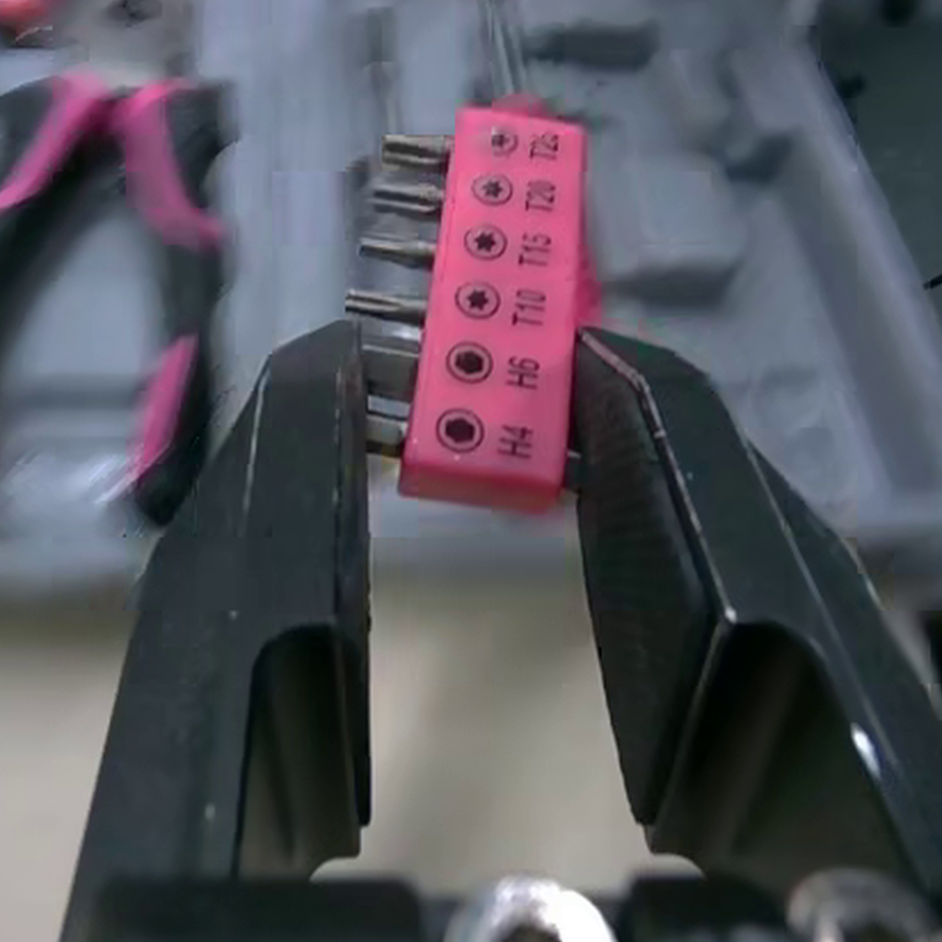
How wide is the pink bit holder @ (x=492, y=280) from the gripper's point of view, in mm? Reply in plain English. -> Measured across, the pink bit holder @ (x=492, y=280) comes to 17 millimeters.
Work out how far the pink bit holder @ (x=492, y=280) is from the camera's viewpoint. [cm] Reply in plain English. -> The distance from the camera to the pink bit holder @ (x=492, y=280) is 9.6 centimeters.
